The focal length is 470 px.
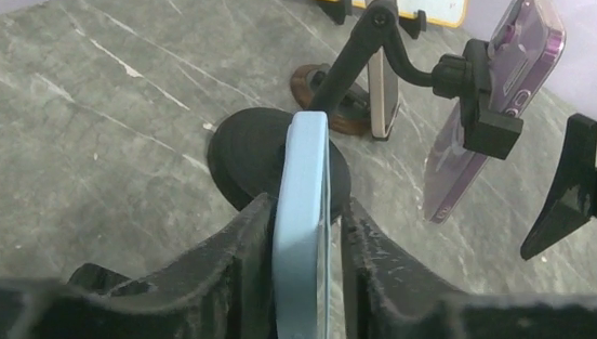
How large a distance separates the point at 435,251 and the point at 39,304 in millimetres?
372

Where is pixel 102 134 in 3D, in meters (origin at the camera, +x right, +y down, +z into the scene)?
(-0.127, -0.023, 0.309)

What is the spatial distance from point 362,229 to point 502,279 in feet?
1.10

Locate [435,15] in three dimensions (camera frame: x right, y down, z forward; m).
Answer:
(0.208, -0.232, 0.684)

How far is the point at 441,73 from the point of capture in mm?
273

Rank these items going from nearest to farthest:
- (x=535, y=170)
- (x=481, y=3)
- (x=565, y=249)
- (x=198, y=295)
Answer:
(x=198, y=295) → (x=565, y=249) → (x=535, y=170) → (x=481, y=3)

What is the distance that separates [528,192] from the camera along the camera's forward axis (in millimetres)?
517

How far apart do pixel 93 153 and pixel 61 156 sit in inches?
0.72

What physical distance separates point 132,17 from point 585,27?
2.478 feet

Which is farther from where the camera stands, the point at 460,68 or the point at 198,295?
the point at 460,68

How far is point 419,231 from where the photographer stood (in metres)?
0.39

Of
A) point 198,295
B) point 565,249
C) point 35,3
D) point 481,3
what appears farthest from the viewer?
point 481,3

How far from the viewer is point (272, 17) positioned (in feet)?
1.69

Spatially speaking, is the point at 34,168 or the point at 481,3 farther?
the point at 481,3

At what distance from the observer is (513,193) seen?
50.0 centimetres

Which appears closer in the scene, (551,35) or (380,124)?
(551,35)

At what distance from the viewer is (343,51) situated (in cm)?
28.5

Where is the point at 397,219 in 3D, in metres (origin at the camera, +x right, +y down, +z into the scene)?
(0.082, 0.041, 0.384)

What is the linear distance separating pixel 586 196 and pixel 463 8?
44.7 centimetres

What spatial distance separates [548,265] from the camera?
1.439ft

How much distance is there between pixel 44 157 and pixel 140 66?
0.12m

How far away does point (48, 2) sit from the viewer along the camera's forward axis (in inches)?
14.49

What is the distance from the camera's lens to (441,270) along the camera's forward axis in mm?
367
